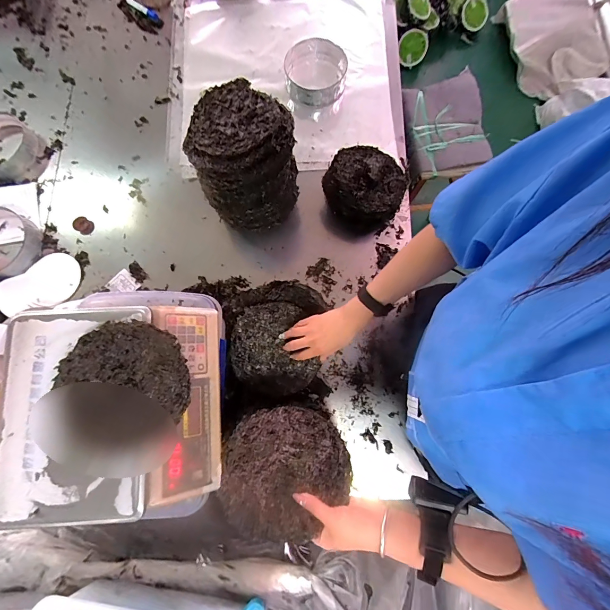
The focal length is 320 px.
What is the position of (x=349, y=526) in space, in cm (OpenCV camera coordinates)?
(5.6, 28.0, 40.2)

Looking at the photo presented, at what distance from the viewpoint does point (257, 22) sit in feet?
3.358

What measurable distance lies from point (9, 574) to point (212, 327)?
526mm

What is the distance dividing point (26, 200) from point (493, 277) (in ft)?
3.724

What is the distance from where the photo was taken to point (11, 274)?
0.817 meters

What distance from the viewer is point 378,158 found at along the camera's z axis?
0.808 m

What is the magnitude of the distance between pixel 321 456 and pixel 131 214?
2.608ft

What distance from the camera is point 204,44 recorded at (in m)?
1.002

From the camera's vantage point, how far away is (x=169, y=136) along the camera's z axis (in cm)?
92.8

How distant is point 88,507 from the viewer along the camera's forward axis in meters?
0.461

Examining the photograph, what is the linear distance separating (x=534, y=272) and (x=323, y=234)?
66.2 cm

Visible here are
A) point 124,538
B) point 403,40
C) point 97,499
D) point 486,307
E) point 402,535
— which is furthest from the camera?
point 403,40

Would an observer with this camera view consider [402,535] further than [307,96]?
No

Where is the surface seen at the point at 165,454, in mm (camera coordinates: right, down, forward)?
(-226, 242, 515)

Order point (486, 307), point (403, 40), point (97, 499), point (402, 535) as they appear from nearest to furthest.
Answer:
1. point (486, 307)
2. point (402, 535)
3. point (97, 499)
4. point (403, 40)

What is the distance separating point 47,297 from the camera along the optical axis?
80.6 centimetres

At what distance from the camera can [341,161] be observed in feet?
2.641

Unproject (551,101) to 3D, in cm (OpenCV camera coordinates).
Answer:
(114.5, -94.5, 147.9)

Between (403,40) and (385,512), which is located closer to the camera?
(385,512)

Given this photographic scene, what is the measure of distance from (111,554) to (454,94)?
1.528 meters

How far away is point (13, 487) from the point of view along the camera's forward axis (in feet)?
1.515

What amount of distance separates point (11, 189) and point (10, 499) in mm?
830
